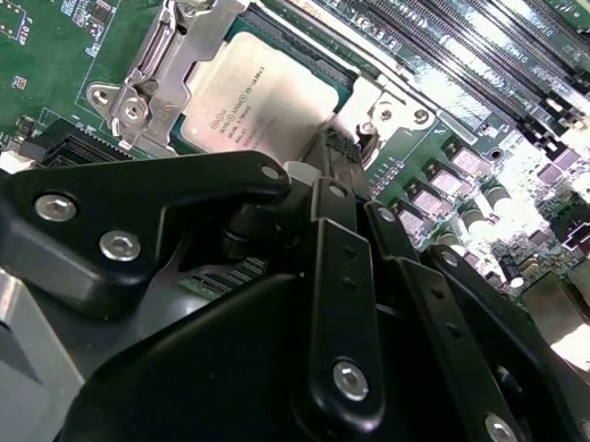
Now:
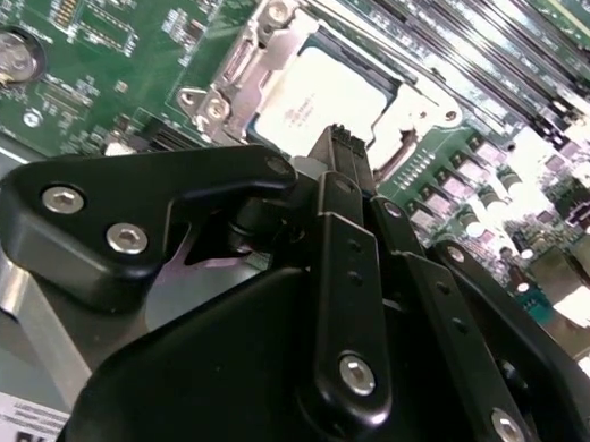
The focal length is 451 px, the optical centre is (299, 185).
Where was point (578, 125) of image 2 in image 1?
[576, 128]
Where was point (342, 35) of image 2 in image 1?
[280, 17]
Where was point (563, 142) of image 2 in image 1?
[558, 149]
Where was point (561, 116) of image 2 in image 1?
[556, 117]
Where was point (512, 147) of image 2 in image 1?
[497, 155]
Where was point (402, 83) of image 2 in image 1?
[358, 76]
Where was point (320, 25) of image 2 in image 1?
[253, 4]
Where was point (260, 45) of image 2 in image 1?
[180, 30]
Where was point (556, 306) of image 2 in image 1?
[552, 346]
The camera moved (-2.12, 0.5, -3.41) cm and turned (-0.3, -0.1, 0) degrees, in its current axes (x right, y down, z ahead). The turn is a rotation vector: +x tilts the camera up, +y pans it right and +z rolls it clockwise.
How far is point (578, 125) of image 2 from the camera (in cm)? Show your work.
Same point in image 1: (576, 128)
Lens distortion: small
With the camera's turn undone = (576, 128) rotated by (0.3, 0.1, 0) degrees = (577, 126)
Disparity in x = 577 - 578 = -1 px, too small to triangulate
Depth ~ 17.0 cm
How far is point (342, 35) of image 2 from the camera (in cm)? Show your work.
Same point in image 1: (280, 17)
Lens distortion: small
With the camera's turn undone = (280, 17) rotated by (0.3, 0.1, 0) degrees = (281, 14)
Disparity in x = 281 - 342 = -61 px
Pixels from centre = 281 - 299 = -18 px
Depth = (focal length * move right - pixels from centre * move ahead) / disparity = (451 * (-2.12) - (-18) * (-3.41)) / (-61) = (-956.12 - 61.38) / (-61) = -1017.5 / (-61) = 16.7 cm
